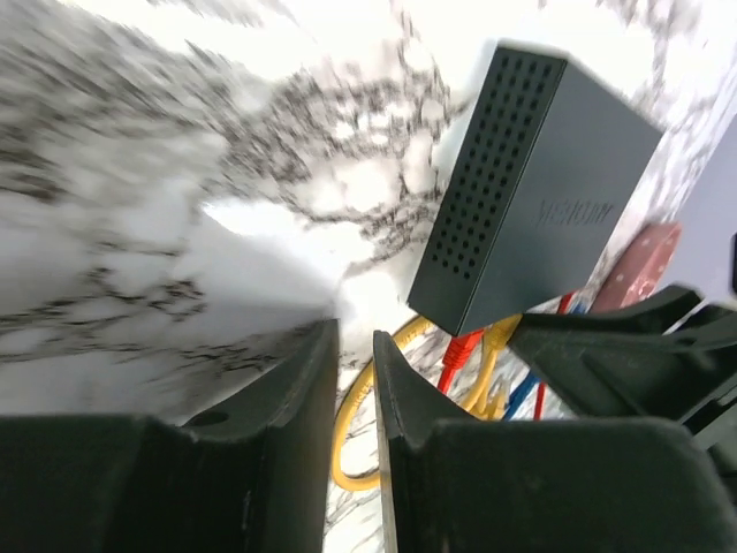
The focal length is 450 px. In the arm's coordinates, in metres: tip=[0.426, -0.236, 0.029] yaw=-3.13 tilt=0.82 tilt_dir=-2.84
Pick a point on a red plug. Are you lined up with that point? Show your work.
Red plug: pixel (458, 351)
Spot straight below the gripper: (333, 325)
Error right in the image ≈ 0.058 m
Error up in the image ≈ -0.046 m
Image right, in the arm's axes = (cos(yaw), sin(yaw)) = (cos(-3.13), sin(-3.13)) = (-1.000, -0.012)
Image up, in the arm's axes = (-sin(yaw), cos(yaw)) = (0.012, -1.000)
Move = error right × image right + error up × image up = 0.058 × (-1.000, -0.012) + (-0.046) × (0.012, -1.000) = (-0.059, 0.045) m
New position = tip + move = (0.426, -0.236) + (-0.059, 0.045) = (0.367, -0.191) m
Distance to move = √((-0.059)² + 0.045²) = 0.074 m
Lined up (within 0.02 m)? 0.074 ≥ 0.02, so no
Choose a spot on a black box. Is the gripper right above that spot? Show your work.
Black box: pixel (554, 158)
Spot straight below the gripper: (333, 325)
Error right in the image ≈ 0.083 m
Error up in the image ≈ 0.043 m
Image right, in the arm's axes = (cos(yaw), sin(yaw)) = (cos(-3.13), sin(-3.13)) = (-1.000, -0.012)
Image up, in the arm's axes = (-sin(yaw), cos(yaw)) = (0.012, -1.000)
Move = error right × image right + error up × image up = 0.083 × (-1.000, -0.012) + 0.043 × (0.012, -1.000) = (-0.082, -0.044) m
New position = tip + move = (0.426, -0.236) + (-0.082, -0.044) = (0.344, -0.280) m
Distance to move = √((-0.082)² + (-0.044)²) = 0.093 m
Lined up (within 0.02 m)? 0.093 ≥ 0.02, so no
